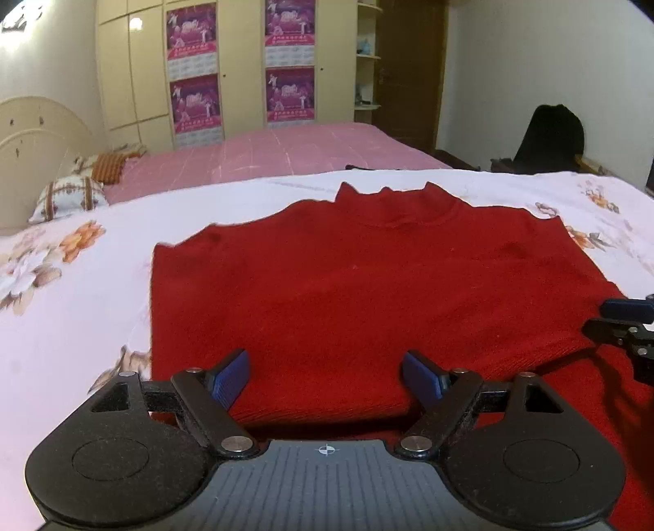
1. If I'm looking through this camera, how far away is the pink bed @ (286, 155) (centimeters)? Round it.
124 centimetres
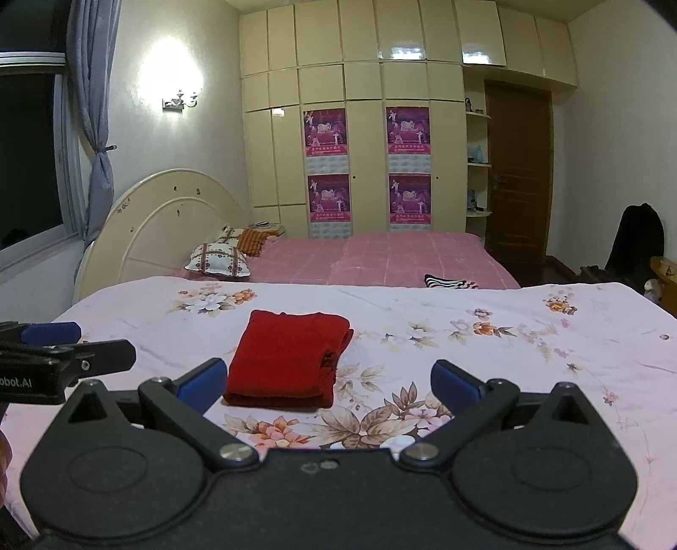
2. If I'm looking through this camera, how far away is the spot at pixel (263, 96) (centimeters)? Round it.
248 centimetres
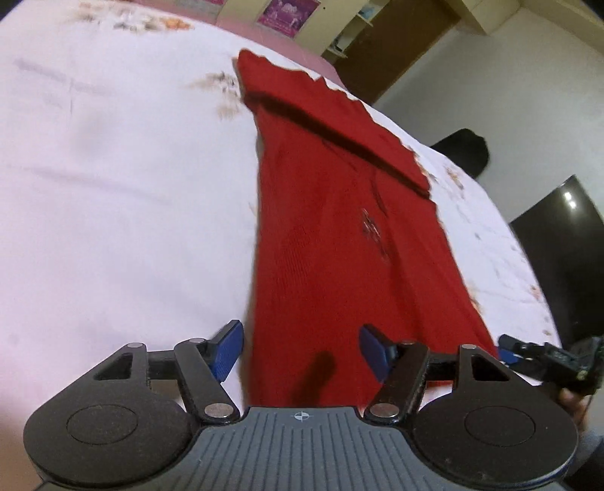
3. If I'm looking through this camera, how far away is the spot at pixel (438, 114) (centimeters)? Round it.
268 centimetres
